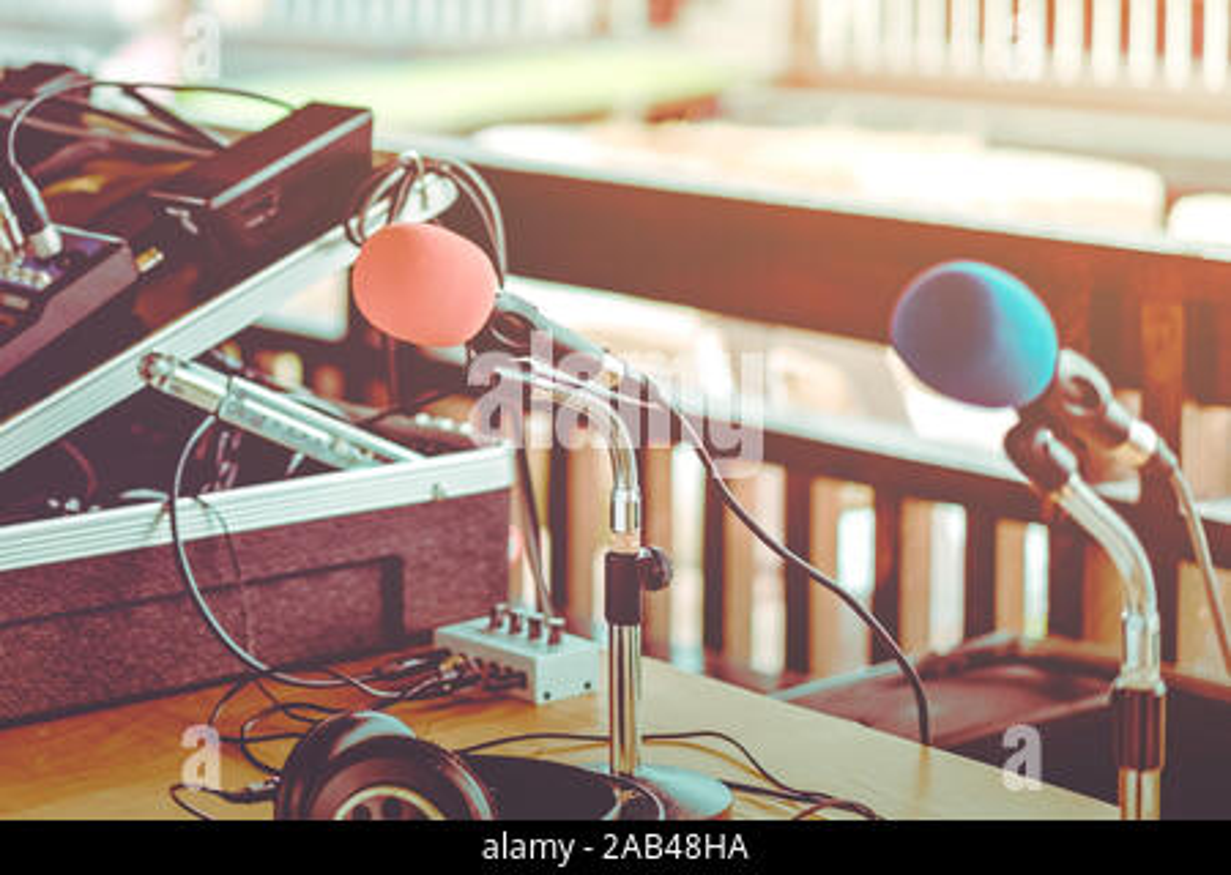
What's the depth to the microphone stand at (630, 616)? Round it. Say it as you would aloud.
one hundred eighty-five centimetres
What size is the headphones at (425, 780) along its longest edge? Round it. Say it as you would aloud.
nineteen centimetres
